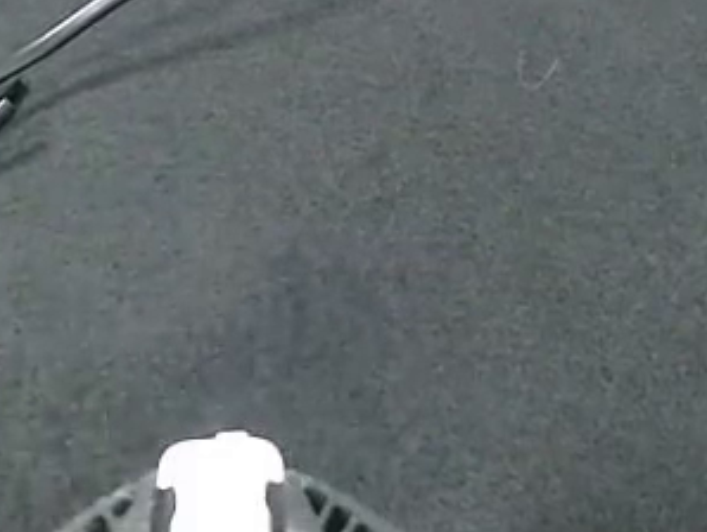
The spot at (511, 385) has a depth from the camera of 0.231 metres.
From the lens, the spot at (639, 338) is about 0.233 metres away.
The depth of the spot at (51, 222) is 0.278 metres.
The spot at (425, 138) is at a depth of 0.277 metres.
Measured in 3D, the distance from the spot at (326, 300) to the spot at (639, 338) is 0.070 metres.
